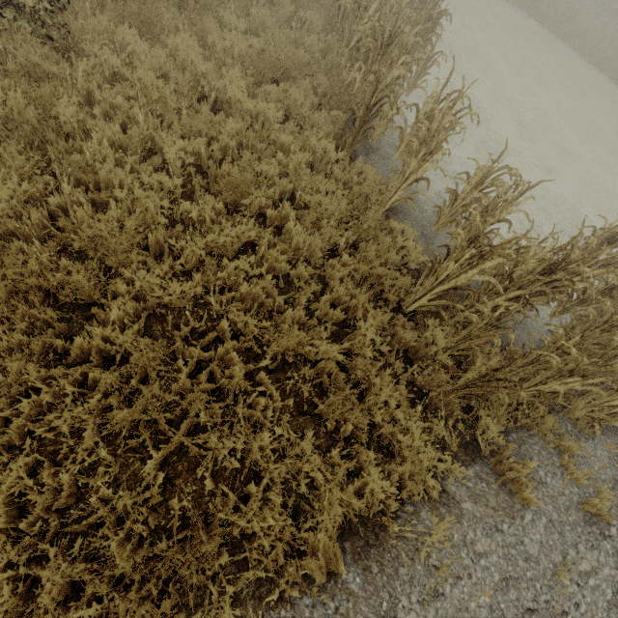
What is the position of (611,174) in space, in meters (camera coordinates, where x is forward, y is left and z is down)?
(13.86, -13.58, -6.04)

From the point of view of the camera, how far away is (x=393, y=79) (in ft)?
25.9

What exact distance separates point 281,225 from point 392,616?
474 centimetres

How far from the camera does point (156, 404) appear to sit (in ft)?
10.2

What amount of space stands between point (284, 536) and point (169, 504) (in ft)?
3.60

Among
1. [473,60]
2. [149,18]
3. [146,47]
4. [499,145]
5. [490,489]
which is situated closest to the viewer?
[490,489]

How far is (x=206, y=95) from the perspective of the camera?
536 centimetres

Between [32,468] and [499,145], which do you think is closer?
[32,468]

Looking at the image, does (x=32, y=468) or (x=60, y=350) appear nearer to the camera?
(x=32, y=468)

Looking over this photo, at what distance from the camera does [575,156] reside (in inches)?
512

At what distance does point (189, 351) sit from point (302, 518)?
2.03 metres

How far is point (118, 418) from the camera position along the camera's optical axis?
2.50 m

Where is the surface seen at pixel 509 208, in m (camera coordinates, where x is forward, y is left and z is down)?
(5.61, -3.64, -1.83)

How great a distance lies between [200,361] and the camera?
11.7 feet

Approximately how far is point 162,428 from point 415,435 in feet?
8.97

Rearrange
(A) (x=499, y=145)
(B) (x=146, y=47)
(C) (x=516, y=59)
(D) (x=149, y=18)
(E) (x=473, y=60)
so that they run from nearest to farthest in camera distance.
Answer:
(B) (x=146, y=47)
(D) (x=149, y=18)
(A) (x=499, y=145)
(E) (x=473, y=60)
(C) (x=516, y=59)

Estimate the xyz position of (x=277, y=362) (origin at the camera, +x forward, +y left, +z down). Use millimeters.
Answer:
(3742, 380, 649)

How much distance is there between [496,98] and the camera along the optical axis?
12.7 metres

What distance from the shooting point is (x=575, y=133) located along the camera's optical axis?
49.0 feet

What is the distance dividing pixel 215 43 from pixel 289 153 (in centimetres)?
261

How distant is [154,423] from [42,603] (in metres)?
1.37

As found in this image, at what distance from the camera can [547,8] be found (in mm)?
24062

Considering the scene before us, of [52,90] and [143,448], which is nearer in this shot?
[143,448]
